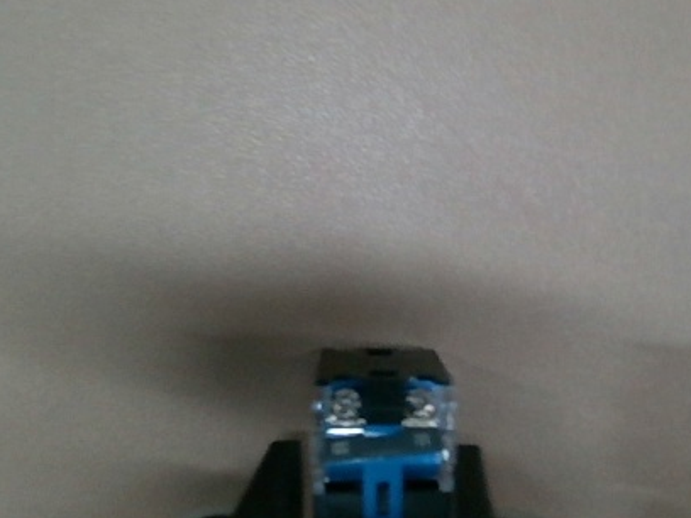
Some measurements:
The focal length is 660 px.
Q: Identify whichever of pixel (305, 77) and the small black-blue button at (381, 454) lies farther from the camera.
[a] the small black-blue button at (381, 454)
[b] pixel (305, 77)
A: [b]
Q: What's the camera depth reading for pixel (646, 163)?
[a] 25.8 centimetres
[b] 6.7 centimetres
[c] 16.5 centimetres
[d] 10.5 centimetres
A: [c]
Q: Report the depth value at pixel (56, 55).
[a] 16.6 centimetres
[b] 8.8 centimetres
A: [a]
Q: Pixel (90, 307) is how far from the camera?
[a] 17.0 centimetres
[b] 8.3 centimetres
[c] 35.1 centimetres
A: [a]
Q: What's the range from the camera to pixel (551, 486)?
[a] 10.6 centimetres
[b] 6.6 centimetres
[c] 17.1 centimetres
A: [c]
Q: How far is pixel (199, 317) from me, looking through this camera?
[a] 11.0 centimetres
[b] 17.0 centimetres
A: [b]
